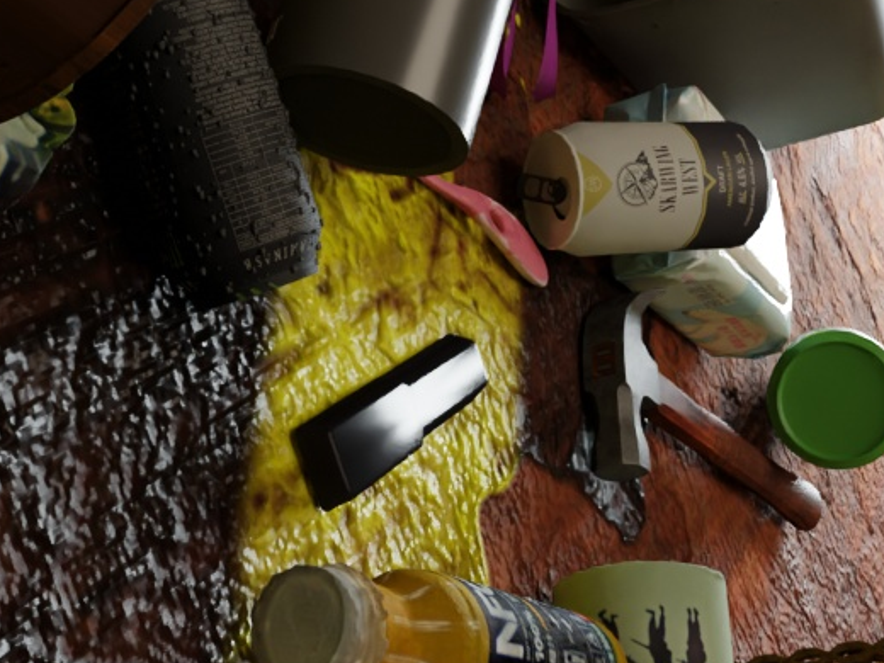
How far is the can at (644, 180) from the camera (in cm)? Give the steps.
Edge pixels: (519, 193), (771, 179)
Physical size ≈ 12.4 cm
Apparent size = √((771 − 519)² + (193 − 179)²) = 252 px
Focal length ≈ 1560 px
Depth = focal length × physical size / apparent size = 1560 × 12.4 / 252 = 76.8 cm
